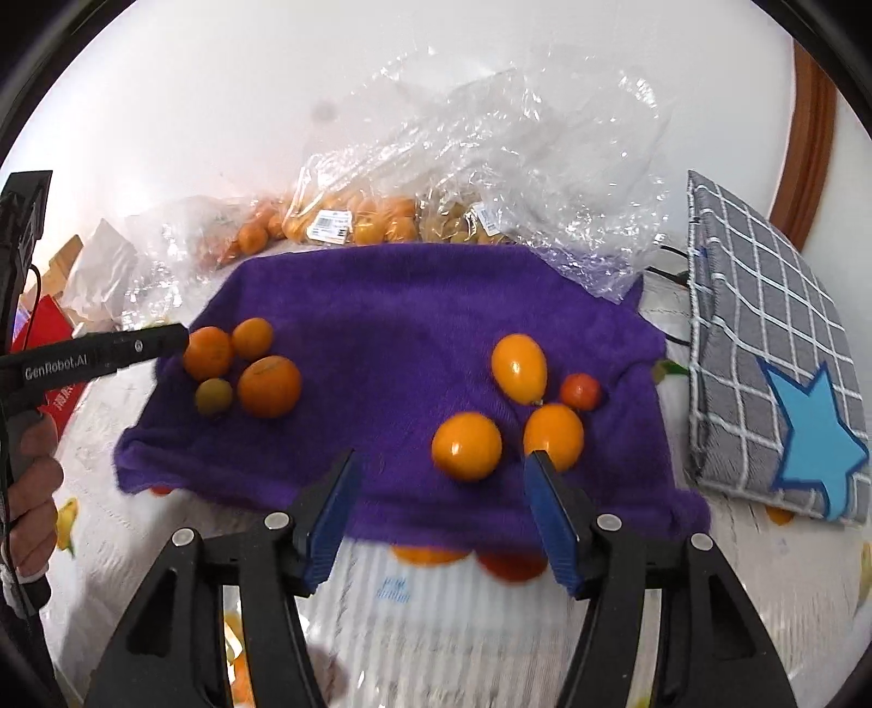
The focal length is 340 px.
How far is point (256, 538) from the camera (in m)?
0.064
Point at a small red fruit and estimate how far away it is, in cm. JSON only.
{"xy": [581, 391], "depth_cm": 17.5}
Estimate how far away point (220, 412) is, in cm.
19.8
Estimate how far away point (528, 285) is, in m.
0.247
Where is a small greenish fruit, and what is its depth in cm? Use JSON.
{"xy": [214, 395], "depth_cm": 19.3}
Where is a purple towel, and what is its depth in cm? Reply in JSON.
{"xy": [393, 305], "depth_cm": 25.8}
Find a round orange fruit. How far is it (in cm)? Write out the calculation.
Location: (466, 445)
Edge pixels: (436, 430), (499, 462)
Apparent size = sqrt((499 - 436)**2 + (462 - 430)**2) = 71 px
True size ~ 3.4 cm
Depth = focal length * true size / apparent size = 340 * 3.4 / 71 = 16.3 cm
